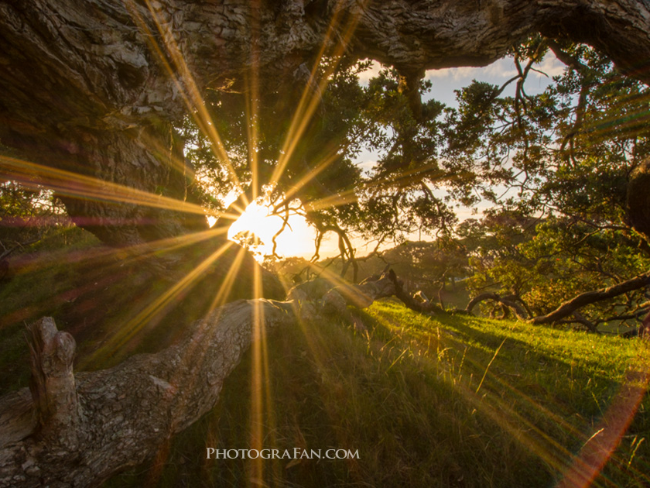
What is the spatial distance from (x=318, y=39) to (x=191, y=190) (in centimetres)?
430

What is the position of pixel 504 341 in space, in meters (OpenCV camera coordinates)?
(3.66, 2.06, 6.83)

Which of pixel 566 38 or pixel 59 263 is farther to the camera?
pixel 59 263

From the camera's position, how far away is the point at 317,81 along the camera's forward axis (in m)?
5.84

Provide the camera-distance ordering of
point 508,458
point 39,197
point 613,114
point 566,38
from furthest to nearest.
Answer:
1. point 613,114
2. point 39,197
3. point 566,38
4. point 508,458

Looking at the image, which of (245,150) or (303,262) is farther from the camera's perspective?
(303,262)

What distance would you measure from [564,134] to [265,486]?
10.9 meters

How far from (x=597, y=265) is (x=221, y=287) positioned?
46.6ft

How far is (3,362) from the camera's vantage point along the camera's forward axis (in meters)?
4.44

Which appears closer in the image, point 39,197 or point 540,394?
point 540,394

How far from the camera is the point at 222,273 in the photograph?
6.02m

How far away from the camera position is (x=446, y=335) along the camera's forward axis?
6976 mm

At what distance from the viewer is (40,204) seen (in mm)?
6660

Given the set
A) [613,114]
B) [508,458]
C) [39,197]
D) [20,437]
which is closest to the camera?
[20,437]

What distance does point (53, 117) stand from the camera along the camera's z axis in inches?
110

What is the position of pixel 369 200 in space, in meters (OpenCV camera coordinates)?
(1.17, -1.32, 9.07)

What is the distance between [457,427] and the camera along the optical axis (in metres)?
2.68

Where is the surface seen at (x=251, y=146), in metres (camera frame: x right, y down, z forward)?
(-2.02, -2.56, 7.37)

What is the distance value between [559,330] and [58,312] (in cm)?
1332

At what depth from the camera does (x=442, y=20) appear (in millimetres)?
4179

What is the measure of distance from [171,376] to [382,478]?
2030mm

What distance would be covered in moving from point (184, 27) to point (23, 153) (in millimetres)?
2740

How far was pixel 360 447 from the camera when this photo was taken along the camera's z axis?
2529mm
